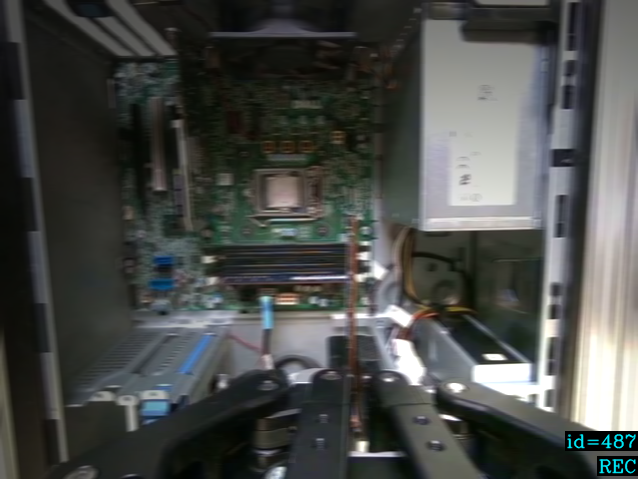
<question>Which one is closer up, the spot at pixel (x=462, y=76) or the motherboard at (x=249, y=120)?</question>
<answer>The spot at pixel (x=462, y=76).</answer>
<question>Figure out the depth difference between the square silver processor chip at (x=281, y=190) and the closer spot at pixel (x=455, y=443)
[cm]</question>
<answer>About 30.3 cm.</answer>
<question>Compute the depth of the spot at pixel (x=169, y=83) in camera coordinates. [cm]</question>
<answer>About 37.4 cm.</answer>
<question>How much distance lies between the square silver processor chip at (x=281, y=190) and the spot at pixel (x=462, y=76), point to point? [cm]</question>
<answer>About 19.7 cm.</answer>
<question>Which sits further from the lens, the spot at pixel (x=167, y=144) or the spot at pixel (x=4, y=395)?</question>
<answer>The spot at pixel (x=167, y=144).</answer>
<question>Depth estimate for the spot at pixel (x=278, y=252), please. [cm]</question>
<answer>About 39.1 cm.</answer>
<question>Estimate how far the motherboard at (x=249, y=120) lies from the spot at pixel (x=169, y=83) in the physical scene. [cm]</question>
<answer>About 8.3 cm.</answer>
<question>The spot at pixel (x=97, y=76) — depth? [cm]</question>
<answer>About 34.8 cm.</answer>
